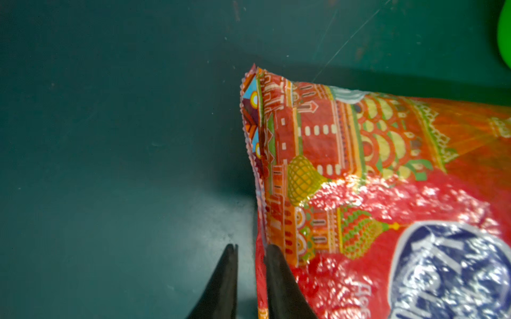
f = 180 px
**to get to the large red bag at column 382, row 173, which way does the gripper go and how far on each axis**
6.1 centimeters right, 4.3 centimeters up, 0.9 centimeters forward

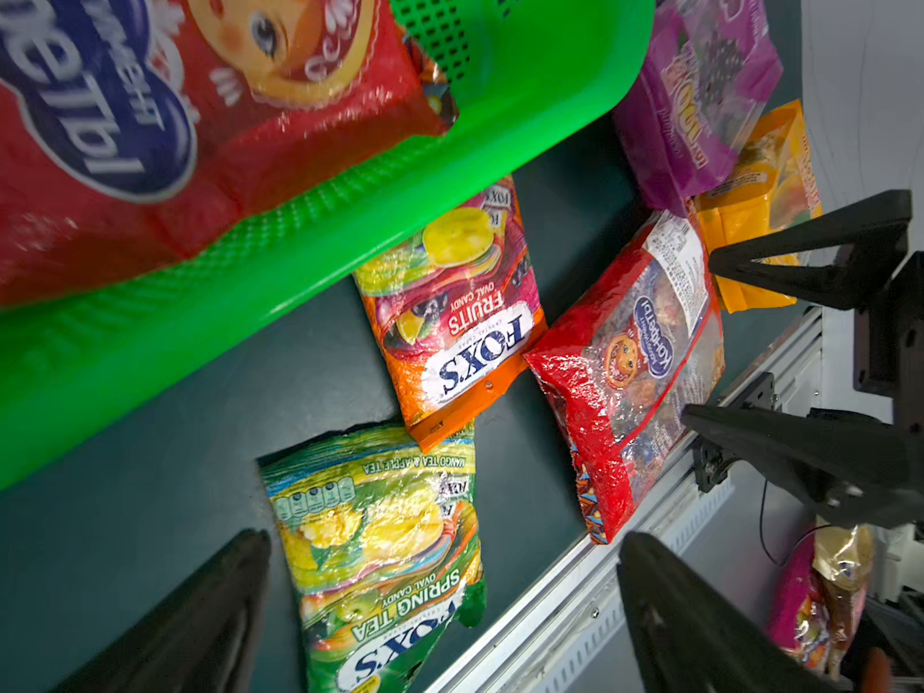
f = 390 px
**to get to the large red bag at column 103, row 128, which way does the gripper go and how far on each axis**
11.0 centimeters left, 8.8 centimeters up, 7.7 centimeters forward

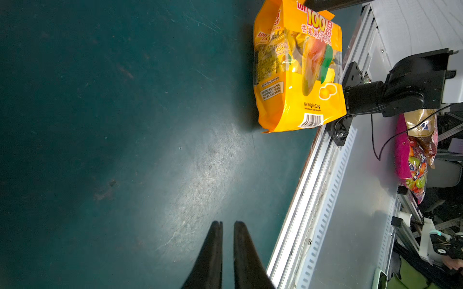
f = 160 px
**to get to the yellow-orange candy bag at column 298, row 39, which way does the gripper go and how far on each axis**
8.9 centimeters right, 10.4 centimeters up, 18.0 centimeters forward

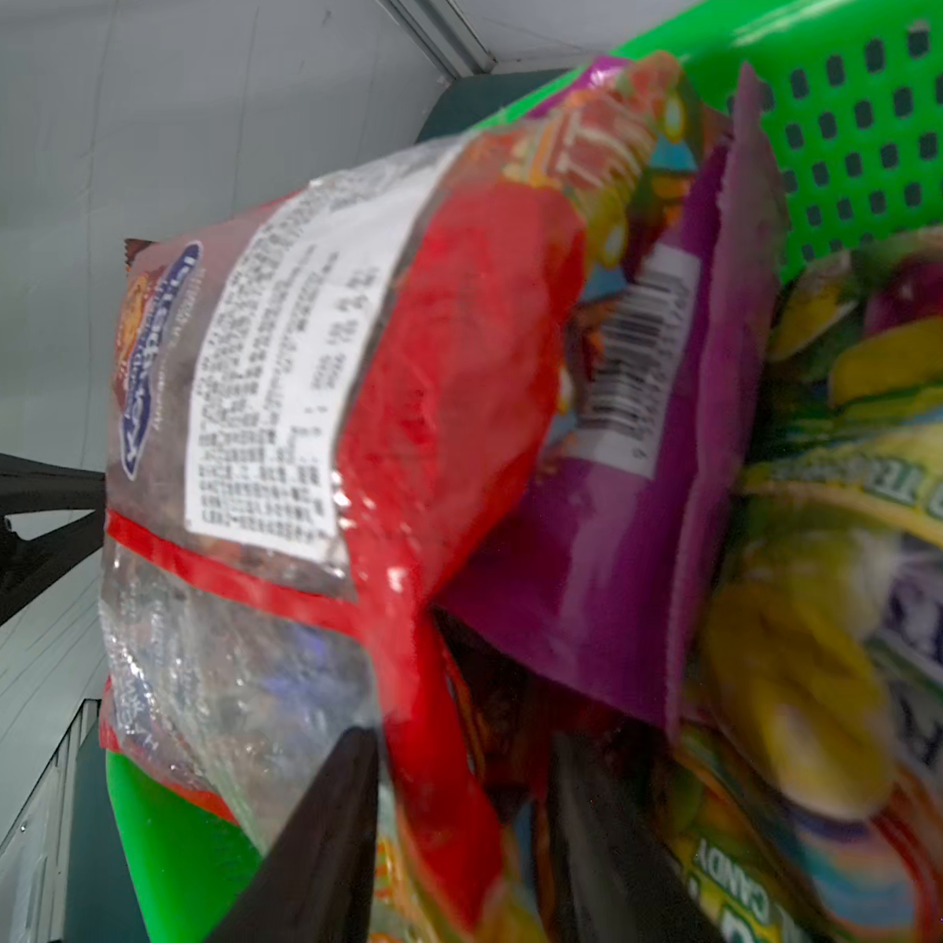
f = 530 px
**to get to the basket at column 930, row 103, which way does the gripper go and how far on each axis**
10.5 centimeters right, 10.2 centimeters up, 7.4 centimeters forward

